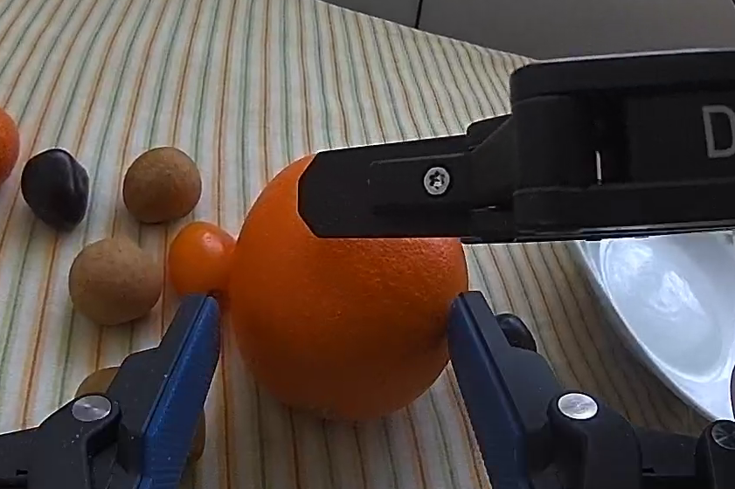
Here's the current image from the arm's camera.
After a quarter turn clockwise, is the big orange at column 337, row 324 above or below the small fruit at column 158, row 186?
(A) below
(B) above
Answer: A
With one ping from a sonar on the camera, would it pick up the echo off the big orange at column 337, row 324 after the one off the small fruit at column 158, row 186?
(A) no
(B) yes
Answer: A
Would the big orange at column 337, row 324 need a longer hook than the small fruit at column 158, row 186 to pull it in to the camera?
(A) no
(B) yes
Answer: A
If a bug swapped left and right in a detector, which object would it wrongly call the right one, the small fruit at column 158, row 186 or the big orange at column 337, row 324?
(A) the small fruit
(B) the big orange
Answer: A
